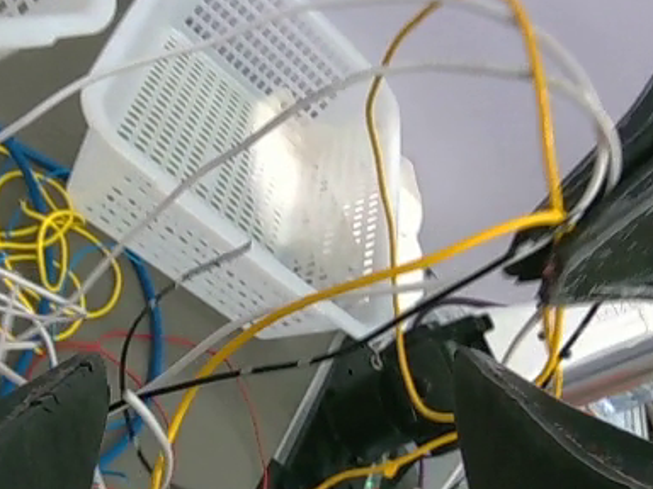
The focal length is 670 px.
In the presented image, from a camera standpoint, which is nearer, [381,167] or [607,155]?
[607,155]

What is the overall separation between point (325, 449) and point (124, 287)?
0.656 ft

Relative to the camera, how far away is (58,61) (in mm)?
517

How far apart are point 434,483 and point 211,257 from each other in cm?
33.5

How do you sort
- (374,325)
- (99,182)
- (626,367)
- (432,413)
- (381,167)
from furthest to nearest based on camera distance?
(626,367), (381,167), (374,325), (432,413), (99,182)

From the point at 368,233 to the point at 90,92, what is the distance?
295mm

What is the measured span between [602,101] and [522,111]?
0.240ft

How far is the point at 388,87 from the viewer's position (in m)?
0.70

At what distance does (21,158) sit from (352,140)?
0.36 meters

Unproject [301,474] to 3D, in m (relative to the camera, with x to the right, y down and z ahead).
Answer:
(-0.018, 0.170, 0.483)

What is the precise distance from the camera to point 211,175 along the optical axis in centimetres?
58.1

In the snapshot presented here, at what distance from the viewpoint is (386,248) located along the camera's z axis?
576 millimetres

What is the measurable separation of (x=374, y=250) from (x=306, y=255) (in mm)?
65

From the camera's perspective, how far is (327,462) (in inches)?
20.00

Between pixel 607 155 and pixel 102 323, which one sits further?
pixel 102 323

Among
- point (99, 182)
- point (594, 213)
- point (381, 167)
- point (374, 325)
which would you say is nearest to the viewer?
point (594, 213)

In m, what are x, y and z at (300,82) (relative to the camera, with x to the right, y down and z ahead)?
(-0.028, -0.166, 0.693)

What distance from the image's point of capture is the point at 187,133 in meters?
0.59

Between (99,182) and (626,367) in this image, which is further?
(626,367)

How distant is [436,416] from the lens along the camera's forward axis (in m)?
0.45

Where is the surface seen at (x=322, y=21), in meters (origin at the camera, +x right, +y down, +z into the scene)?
(-0.005, -0.219, 0.665)

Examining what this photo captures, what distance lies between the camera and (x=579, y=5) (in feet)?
2.07

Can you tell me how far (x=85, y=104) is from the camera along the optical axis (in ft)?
1.20
